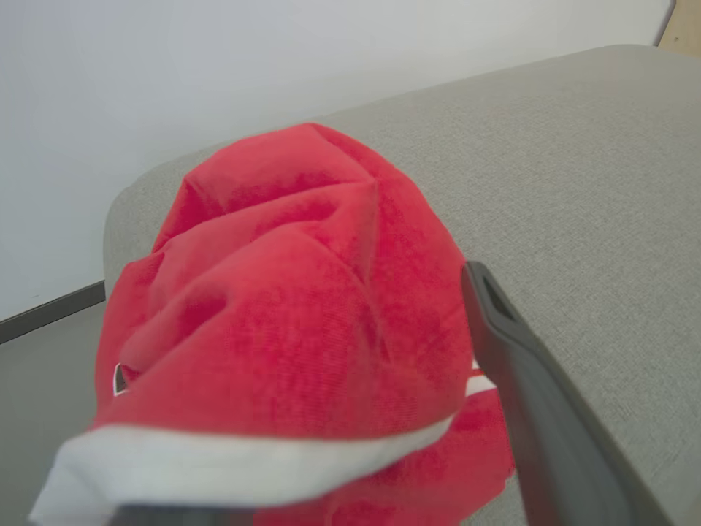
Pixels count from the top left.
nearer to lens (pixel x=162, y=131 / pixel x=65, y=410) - Pixel x=65, y=410
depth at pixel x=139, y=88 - 55.0 cm
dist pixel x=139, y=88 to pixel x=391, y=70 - 44.8 cm
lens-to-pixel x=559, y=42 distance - 84.7 cm
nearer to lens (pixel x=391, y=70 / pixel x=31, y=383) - Pixel x=31, y=383
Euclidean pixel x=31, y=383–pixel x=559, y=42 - 125.1 cm
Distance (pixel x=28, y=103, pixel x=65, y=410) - 42.2 cm
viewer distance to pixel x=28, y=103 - 49.5 cm
